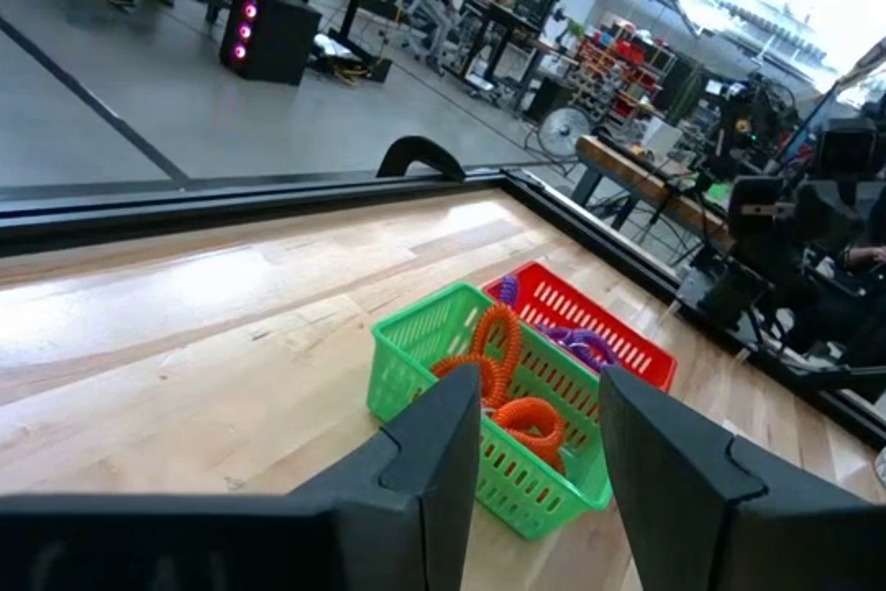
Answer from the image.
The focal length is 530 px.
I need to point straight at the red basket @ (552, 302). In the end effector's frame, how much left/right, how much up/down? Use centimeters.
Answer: right: 3.1 cm, down: 10.4 cm
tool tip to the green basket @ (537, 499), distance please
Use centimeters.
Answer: 18.1 cm
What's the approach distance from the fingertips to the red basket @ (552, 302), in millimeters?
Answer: 337 mm
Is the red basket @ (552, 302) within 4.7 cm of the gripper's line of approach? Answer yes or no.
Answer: no
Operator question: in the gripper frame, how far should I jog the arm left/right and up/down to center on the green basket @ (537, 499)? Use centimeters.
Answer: right: 0.7 cm, down: 13.2 cm
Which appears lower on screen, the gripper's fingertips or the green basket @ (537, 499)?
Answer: the green basket @ (537, 499)
